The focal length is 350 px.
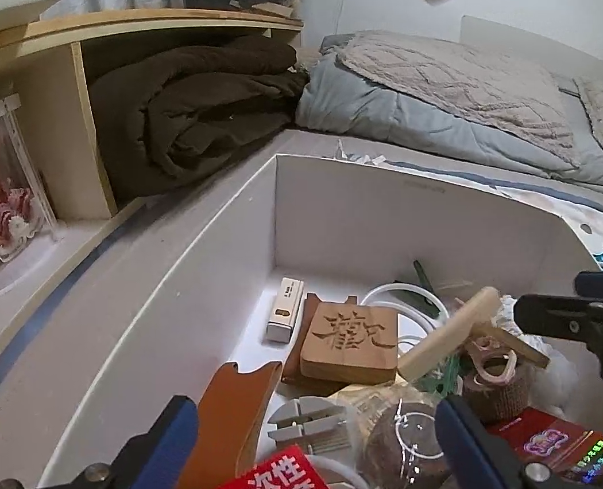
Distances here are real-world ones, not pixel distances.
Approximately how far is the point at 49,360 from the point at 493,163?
91.8 cm

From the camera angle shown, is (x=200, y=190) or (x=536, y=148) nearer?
(x=200, y=190)

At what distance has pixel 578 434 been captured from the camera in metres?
0.130

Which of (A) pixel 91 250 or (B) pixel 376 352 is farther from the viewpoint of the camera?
(A) pixel 91 250

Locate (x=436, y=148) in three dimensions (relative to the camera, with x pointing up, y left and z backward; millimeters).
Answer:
(240, -317, -787)

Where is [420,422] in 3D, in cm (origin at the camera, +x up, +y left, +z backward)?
(-8.4, -5.8, -14.8)

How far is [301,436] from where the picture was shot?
161 millimetres

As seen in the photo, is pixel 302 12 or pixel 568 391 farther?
pixel 302 12

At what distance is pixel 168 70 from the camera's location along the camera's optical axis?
1.322 ft

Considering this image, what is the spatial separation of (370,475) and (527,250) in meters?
0.246

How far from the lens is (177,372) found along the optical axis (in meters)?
0.162

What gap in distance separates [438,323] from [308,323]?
0.116m

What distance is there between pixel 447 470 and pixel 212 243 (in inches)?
6.57

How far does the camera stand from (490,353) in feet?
0.651

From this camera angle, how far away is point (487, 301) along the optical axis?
22.9 centimetres

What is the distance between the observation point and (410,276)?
31.8 cm

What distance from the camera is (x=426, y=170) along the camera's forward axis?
0.595 metres

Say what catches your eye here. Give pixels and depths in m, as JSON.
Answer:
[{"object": "white box", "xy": [375, 190], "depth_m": 0.289}, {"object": "carved wooden block", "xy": [352, 344], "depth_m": 0.225}]
